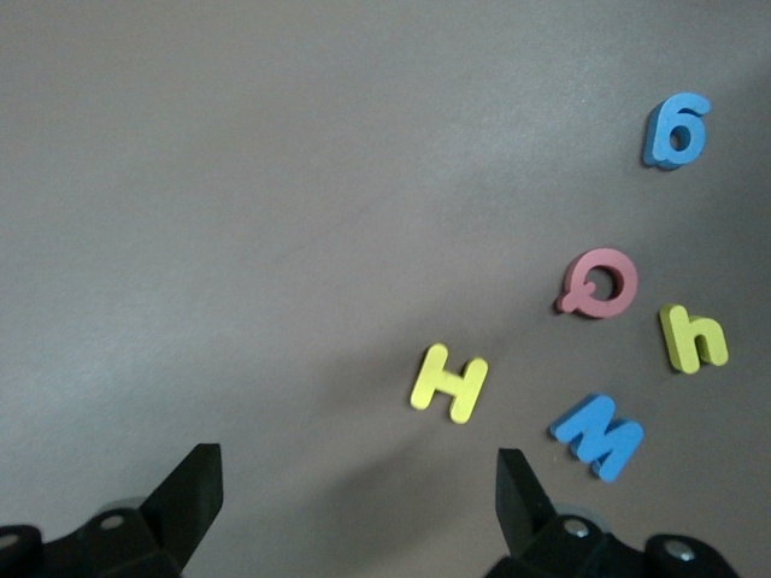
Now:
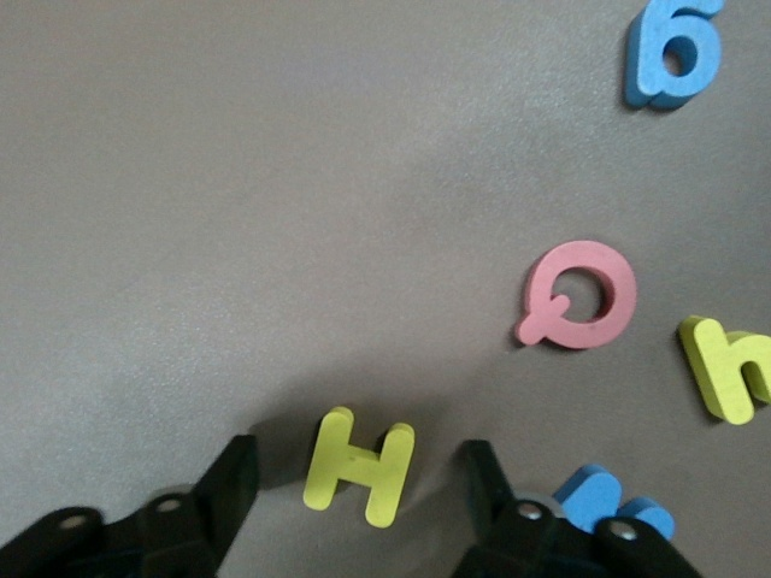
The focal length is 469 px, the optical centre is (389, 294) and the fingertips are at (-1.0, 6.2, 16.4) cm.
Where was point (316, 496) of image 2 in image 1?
[419, 399]
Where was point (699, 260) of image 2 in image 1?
[677, 268]
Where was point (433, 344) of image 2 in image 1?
[503, 306]
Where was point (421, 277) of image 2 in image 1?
[497, 262]
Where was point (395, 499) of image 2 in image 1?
[472, 404]
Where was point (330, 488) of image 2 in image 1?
[429, 394]
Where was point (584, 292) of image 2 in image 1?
[604, 281]
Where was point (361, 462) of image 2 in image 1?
[451, 379]
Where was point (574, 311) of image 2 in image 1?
[597, 293]
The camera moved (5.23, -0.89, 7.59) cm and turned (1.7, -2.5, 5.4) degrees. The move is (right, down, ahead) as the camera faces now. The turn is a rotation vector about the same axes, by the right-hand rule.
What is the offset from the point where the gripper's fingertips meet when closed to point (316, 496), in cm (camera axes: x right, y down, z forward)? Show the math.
Same point in image 1: (419, 399)
Lens distortion: small
Corrected for the turn = (419, 399) rotated by (-1.7, 2.5, -5.4) degrees = (450, 410)
Parallax in x = 450 - 316 = 134 px
Pixels from centre = 450 - 389 = 61 px
Depth = (focal length * move right - pixels from centre * move ahead) / parallax = (469 * 5.23 - 61 * 7.59) / 134 = (2452.87 - 462.99) / 134 = 1989.88 / 134 = 14.8 cm
Right of the camera = (x - centre x) * depth / focal length = (316 - 389) * 14.8 / 469 = -2.3 cm
Down from the camera = (y - centre y) * depth / focal length = (496 - 294) * 14.8 / 469 = 6.4 cm
Offset = (right, down, depth) - fingertips = (-2.3, 6.4, 14.8) - (-1.0, 6.2, 16.4) = (-1.3, 0.2, -1.6) cm
Between the fingers? yes
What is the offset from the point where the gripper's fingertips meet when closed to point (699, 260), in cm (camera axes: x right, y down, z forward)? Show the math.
Same point in image 1: (677, 268)
Lens distortion: small
Corrected for the turn = (677, 268) rotated by (-1.7, 2.5, -5.4) degrees = (702, 253)
Parallax in y = 253 - 260 = -7 px, too small to triangulate
Depth by eye ≈ 14.6 cm
Right of the camera ≈ 9.8 cm
Down from the camera ≈ -1.1 cm
Offset = (right, down, depth) - fingertips = (9.8, -1.1, 14.6) - (-1.0, 6.2, 16.4) = (10.8, -7.3, -1.8) cm
Between the fingers? no
